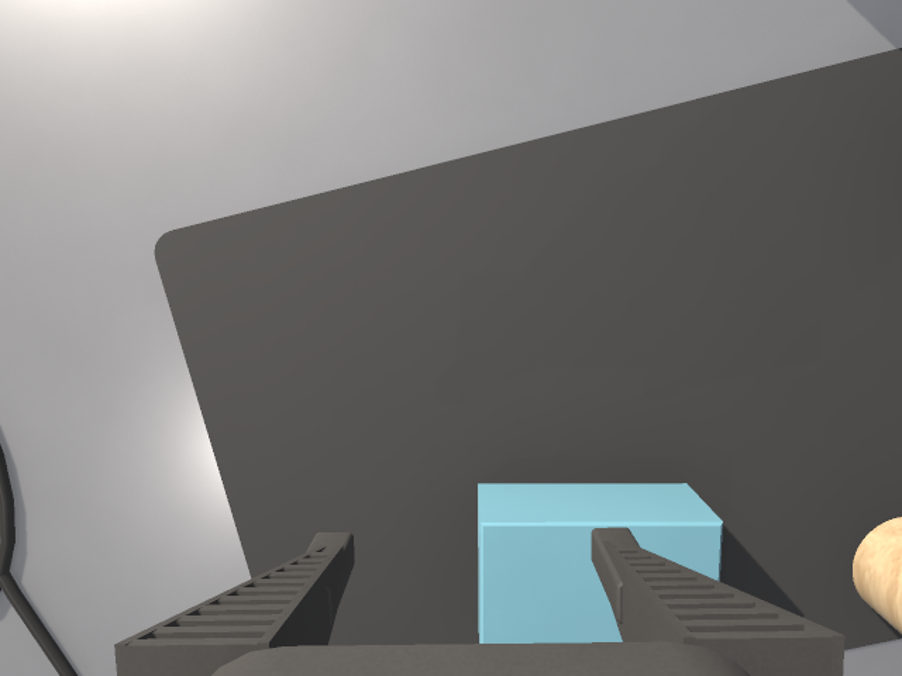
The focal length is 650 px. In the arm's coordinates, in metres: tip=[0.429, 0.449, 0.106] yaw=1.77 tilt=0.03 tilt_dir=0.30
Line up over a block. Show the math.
Block: pixel (554, 561)
Spot straight below the gripper: (469, 451)
Offset right in the image ≈ 0.026 m
Offset up in the image ≈ -0.026 m
Image right, in the arm's axes = (cos(yaw), sin(yaw)) = (cos(1.77), sin(1.77)) = (-0.198, 0.980)
Image up, in the arm's axes = (-sin(yaw), cos(yaw)) = (-0.980, -0.198)
Move = offset right × image right + offset up × image up = 0.026 × (-0.198, 0.980) + (-0.026) × (-0.980, -0.198) = (0.020, 0.031) m
Goal = tip + move = (0.429, 0.449) + (0.020, 0.031) = (0.449, 0.480) m
Distance to move = √(0.020² + 0.031²) = 0.037 m
Lined up before moving (within 0.02 m)? 0.037 ≥ 0.02, so no
